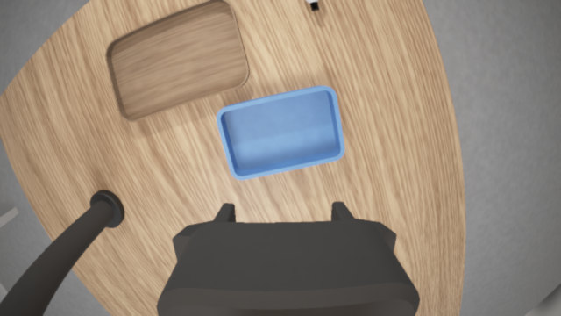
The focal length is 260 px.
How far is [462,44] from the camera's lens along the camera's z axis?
1.22 m

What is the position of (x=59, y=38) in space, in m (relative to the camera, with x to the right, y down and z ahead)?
(-0.480, -0.259, 0.378)

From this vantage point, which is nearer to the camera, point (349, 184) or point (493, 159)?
point (349, 184)

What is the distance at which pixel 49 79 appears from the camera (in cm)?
40.3

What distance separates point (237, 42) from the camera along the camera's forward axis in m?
0.41

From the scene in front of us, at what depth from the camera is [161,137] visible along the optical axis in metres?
0.45

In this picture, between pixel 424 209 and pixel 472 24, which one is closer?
pixel 424 209

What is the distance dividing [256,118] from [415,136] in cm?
30.8

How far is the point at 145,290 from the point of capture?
572 millimetres

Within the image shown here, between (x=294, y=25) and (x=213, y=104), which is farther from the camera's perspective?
(x=213, y=104)

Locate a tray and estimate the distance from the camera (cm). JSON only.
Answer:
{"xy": [281, 132], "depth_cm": 45.4}

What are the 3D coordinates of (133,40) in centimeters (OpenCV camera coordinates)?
(-27.0, -21.5, 39.4)

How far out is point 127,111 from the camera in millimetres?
433

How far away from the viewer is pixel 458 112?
135.1cm

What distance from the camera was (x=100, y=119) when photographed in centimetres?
43.8

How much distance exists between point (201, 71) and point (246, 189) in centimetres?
23.1

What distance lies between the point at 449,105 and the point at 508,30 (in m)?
1.66

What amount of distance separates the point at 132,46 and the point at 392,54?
1.561ft
